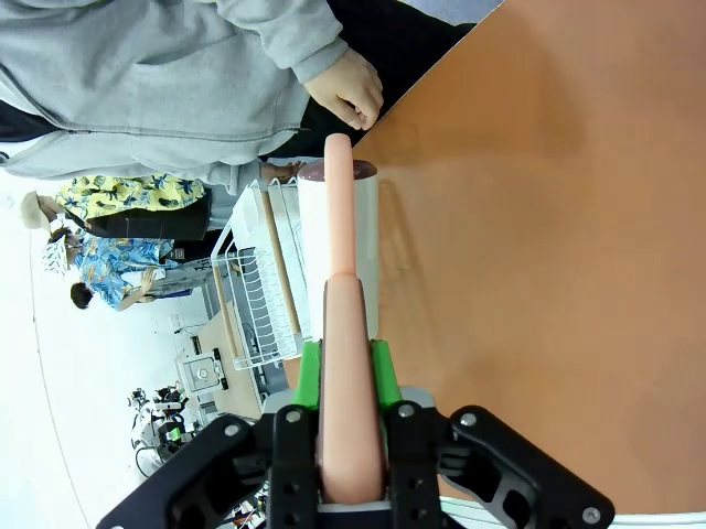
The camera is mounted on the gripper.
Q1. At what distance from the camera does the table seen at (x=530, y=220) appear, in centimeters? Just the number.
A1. 40.4

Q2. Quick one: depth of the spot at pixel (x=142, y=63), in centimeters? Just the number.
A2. 45.0

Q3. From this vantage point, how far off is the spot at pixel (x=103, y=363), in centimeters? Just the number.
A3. 381.3

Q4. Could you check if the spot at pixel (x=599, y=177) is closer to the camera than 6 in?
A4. no

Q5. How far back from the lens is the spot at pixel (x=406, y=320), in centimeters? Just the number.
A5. 60.0

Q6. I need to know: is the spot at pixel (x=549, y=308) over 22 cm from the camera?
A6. yes

